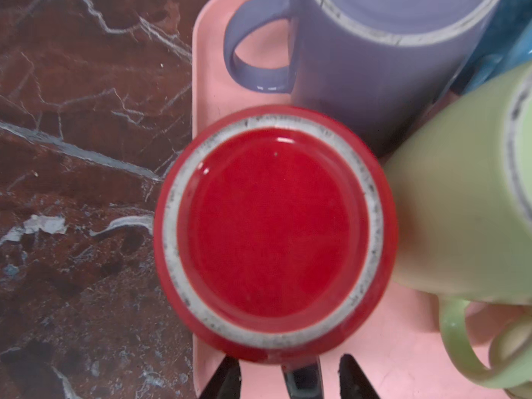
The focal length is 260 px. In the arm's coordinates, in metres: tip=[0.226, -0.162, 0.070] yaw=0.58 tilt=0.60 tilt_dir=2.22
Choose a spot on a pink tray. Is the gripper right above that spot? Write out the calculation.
Pink tray: at (402, 353)
Going straight down, the gripper lands at: (290, 373)
Gap right in the image ≈ 0.065 m
Gap up in the image ≈ -0.013 m, after correcting for the viewing angle (in raw pixels, the point is above the landing spot)
Image right, in the arm's axes = (cos(yaw), sin(yaw)) = (cos(0.58), sin(0.58)) = (0.836, 0.548)
Image up, in the arm's axes = (-sin(yaw), cos(yaw)) = (-0.548, 0.836)
Move = gap right × image right + gap up × image up = 0.065 × (0.836, 0.548) + (-0.013) × (-0.548, 0.836) = (0.061, 0.025) m
Goal = tip + move = (0.226, -0.162) + (0.061, 0.025) = (0.287, -0.137) m
Distance to move = √(0.061² + 0.025²) = 0.066 m
Lined up (within 0.02 m)? 0.066 ≥ 0.02, so no
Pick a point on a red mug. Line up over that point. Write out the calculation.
Red mug: at (277, 231)
Going straight down, the gripper lands at: (290, 373)
Gap right in the image ≈ -0.004 m
Gap up in the image ≈ 0.047 m
Image right, in the arm's axes = (cos(yaw), sin(yaw)) = (cos(0.58), sin(0.58)) = (0.836, 0.548)
Image up, in the arm's axes = (-sin(yaw), cos(yaw)) = (-0.548, 0.836)
Move = gap right × image right + gap up × image up = -0.004 × (0.836, 0.548) + 0.047 × (-0.548, 0.836) = (-0.029, 0.037) m
Goal = tip + move = (0.226, -0.162) + (-0.029, 0.037) = (0.197, -0.125) m
Distance to move = √((-0.029)² + 0.037²) = 0.047 m
Lined up before the move (within 0.02 m)? 0.047 ≥ 0.02, so no
